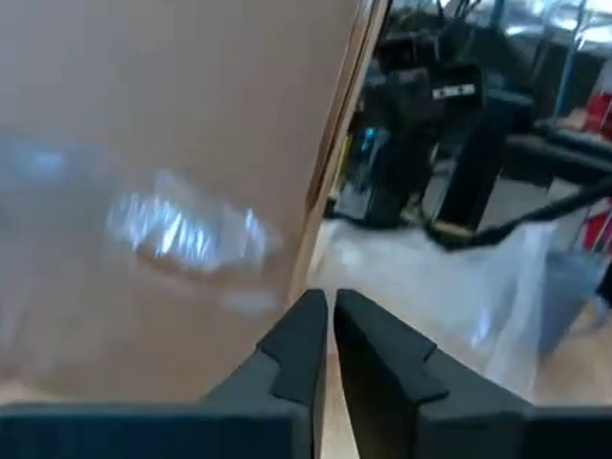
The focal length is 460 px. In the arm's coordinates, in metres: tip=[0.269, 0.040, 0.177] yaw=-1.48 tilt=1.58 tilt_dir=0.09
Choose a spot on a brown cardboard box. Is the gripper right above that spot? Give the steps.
Brown cardboard box: pixel (181, 72)
Spot straight below the gripper: below the image
Gap right in the image ≈ -0.072 m
Gap up in the image ≈ 0.125 m
Image right, in the arm's axes = (cos(yaw), sin(yaw)) = (cos(-1.48), sin(-1.48)) = (0.091, -0.996)
Image up, in the arm's axes = (-sin(yaw), cos(yaw)) = (0.996, 0.091)
Move = gap right * image right + gap up * image up = -0.072 * (0.091, -0.996) + 0.125 * (0.996, 0.091) = (0.118, 0.083) m
New position = tip + move = (0.269, 0.040) + (0.118, 0.083) = (0.387, 0.123) m
Distance to move = sqrt(0.118^2 + 0.083^2) = 0.144 m
Lined up (within 0.02 m)? 0.144 >= 0.02, so no
